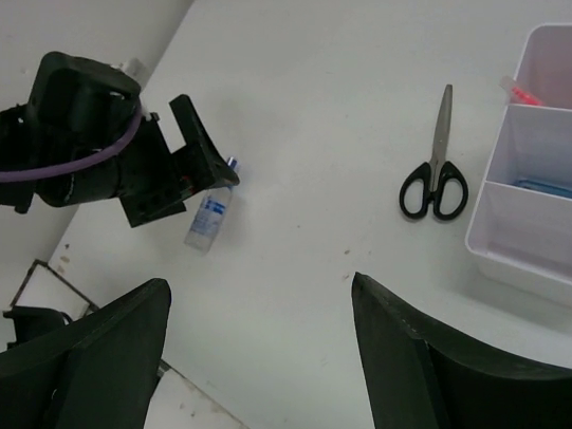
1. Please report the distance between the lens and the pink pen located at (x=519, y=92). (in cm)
Approximately 29 centimetres.
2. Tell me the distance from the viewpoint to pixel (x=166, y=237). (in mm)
588 millimetres or so.
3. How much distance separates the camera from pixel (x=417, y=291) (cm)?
Close to 39 centimetres.
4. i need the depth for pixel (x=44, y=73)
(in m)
Looks like 0.30 metres.
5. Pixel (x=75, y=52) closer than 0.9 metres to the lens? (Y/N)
Y.
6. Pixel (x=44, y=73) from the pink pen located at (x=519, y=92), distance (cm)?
That's roughly 33 centimetres.
